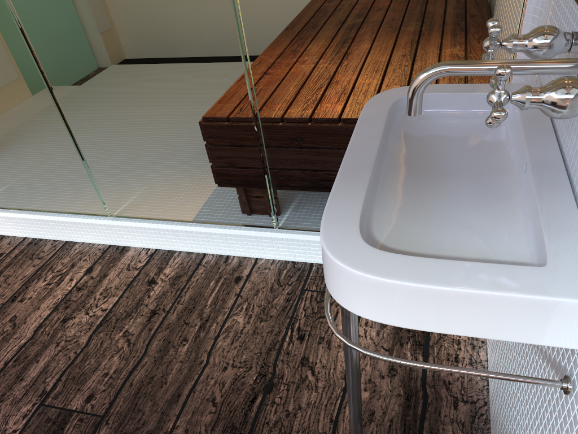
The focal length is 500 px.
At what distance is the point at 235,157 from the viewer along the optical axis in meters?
1.62

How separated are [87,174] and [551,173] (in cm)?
158

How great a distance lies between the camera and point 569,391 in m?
0.63

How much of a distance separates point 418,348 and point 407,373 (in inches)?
3.7

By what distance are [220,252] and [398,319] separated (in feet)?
4.41

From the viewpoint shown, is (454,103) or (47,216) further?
(47,216)

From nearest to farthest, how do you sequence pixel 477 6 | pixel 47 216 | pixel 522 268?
1. pixel 522 268
2. pixel 477 6
3. pixel 47 216

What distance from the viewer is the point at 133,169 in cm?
176

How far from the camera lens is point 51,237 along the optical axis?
2119 millimetres

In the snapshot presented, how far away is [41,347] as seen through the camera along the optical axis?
5.39 feet

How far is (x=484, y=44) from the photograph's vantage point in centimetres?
76

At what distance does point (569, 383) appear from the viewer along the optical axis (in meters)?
0.63

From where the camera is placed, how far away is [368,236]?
74 cm

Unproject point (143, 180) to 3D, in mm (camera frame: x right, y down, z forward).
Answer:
(-522, -202, 1790)

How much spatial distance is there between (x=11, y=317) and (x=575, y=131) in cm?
180

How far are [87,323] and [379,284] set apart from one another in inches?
54.5

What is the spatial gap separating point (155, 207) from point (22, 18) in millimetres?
724

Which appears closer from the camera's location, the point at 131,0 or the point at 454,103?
the point at 454,103

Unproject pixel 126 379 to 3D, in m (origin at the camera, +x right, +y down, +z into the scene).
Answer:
(-0.49, 0.43, 1.51)

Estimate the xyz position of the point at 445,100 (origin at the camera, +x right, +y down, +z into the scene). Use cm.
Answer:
(32, -28, 102)

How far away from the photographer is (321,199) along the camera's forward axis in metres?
1.65

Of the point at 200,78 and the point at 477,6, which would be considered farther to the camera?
the point at 200,78

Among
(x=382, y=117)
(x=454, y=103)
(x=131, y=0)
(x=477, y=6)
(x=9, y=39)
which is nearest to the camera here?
(x=382, y=117)
